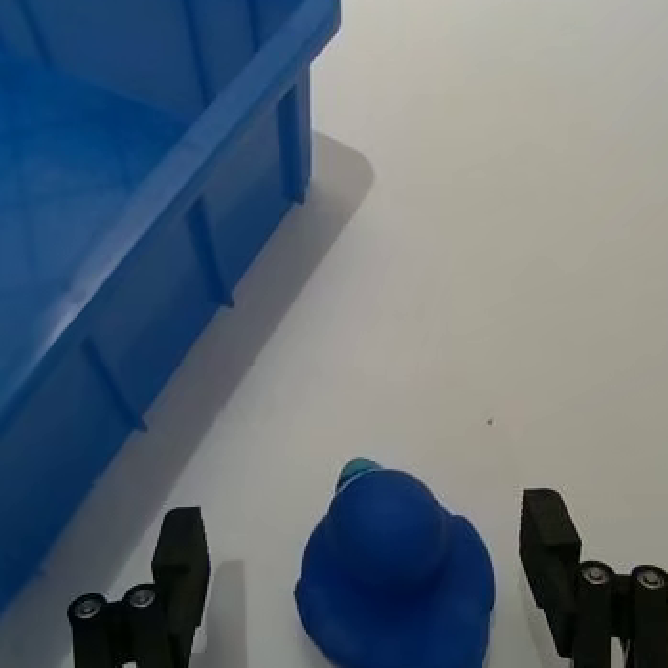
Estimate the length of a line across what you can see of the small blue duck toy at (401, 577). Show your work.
Actual span ≈ 4.5 cm
Opposite edges: (304, 553), (492, 600)
Span in pixels = √((492 - 304)² + (600 - 553)²) = 194 px
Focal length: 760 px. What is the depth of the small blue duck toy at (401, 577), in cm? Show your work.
Distance from the camera = focal length × actual span / span in pixels = 760 × 4.5 / 194 = 17.6 cm
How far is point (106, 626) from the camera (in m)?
0.14
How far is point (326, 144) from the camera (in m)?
0.28
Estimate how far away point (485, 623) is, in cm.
17.2
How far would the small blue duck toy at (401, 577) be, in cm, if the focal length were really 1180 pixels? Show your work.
Distance from the camera = focal length × actual span / span in pixels = 1180 × 4.5 / 194 = 27.4 cm
